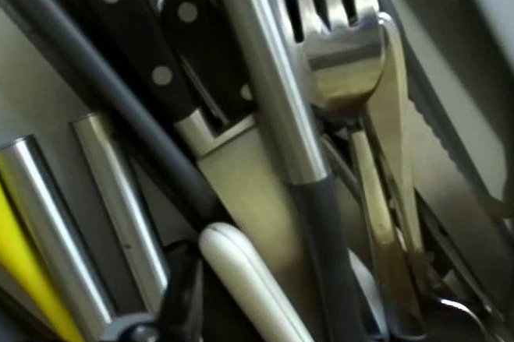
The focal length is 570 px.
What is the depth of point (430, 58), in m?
0.281
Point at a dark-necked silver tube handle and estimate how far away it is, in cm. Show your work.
Pixel: (17, 158)
Edges: (38, 249), (78, 230)
Size in the image = sqrt((78 - 38)^2 + (249 - 230)^2) = 44 px
Real size: about 1.7 cm
Distance from the camera = focal length * real size / size in the image = 570 * 1.7 / 44 = 22.0 cm
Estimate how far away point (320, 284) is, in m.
0.262
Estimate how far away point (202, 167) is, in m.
0.239
